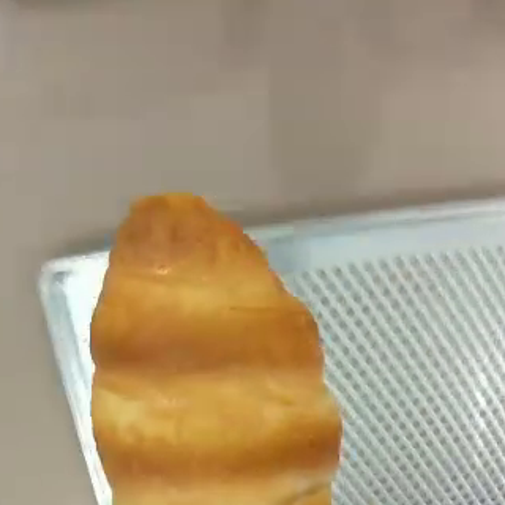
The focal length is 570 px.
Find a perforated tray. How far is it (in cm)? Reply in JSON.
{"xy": [441, 305], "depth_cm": 28.5}
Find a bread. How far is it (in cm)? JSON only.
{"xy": [215, 420], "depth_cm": 9.8}
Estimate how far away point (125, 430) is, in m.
0.100
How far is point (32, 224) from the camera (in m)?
0.277
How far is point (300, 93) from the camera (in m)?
0.254
